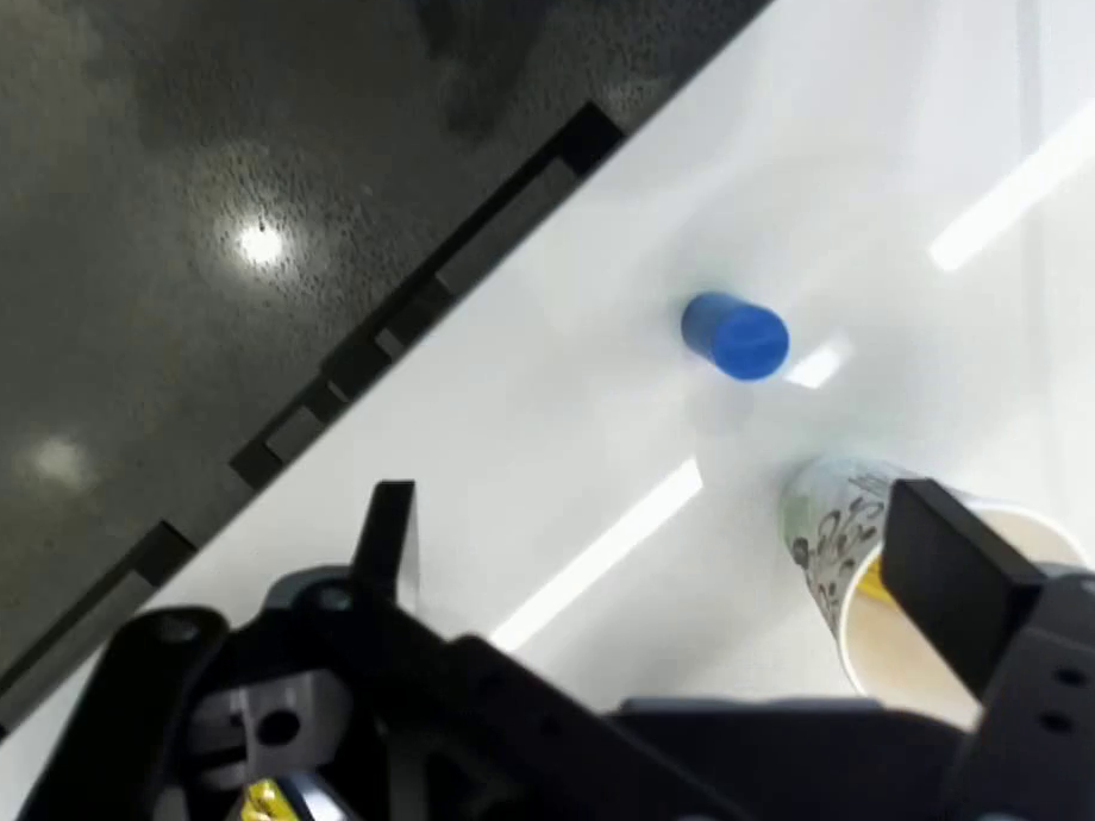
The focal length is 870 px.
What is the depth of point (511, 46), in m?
1.176
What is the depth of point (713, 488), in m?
0.413
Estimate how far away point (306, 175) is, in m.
1.218
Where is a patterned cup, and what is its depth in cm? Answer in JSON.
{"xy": [839, 534], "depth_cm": 32.3}
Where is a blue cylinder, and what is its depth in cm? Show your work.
Location: (737, 336)
Edges: (720, 371), (747, 302)
Apparent span = √((747 - 720)² + (371 - 302)²) = 74 px
Physical span ≈ 2.8 cm
Depth = focal length · physical span / apparent span = 870 · 2.8 / 74 = 32.9 cm
